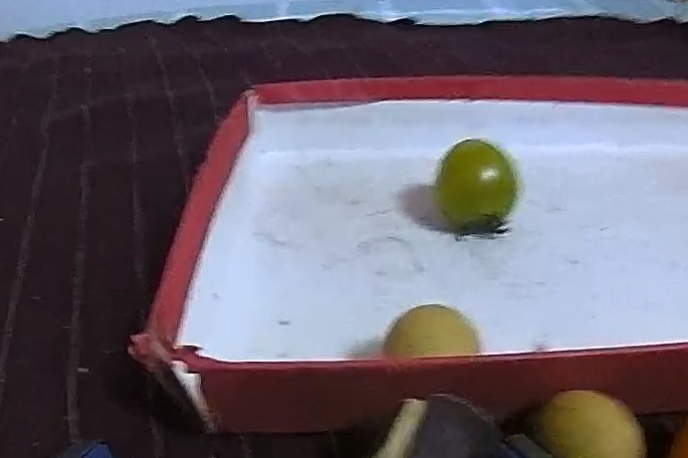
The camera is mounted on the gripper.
In the real world, how wide is the green round fruit at (475, 180)?
A. 0.009 meters
B. 0.005 meters
C. 0.018 meters
D. 0.033 meters

D

I'd like to know which is nearer the camera: the yellow fruit at (593, 434) or the green round fruit at (475, 180).
A. the yellow fruit
B. the green round fruit

A

Estimate how far from the lens the tray is.
A. 0.261 meters
B. 0.140 meters
C. 0.041 meters
D. 0.076 meters

A

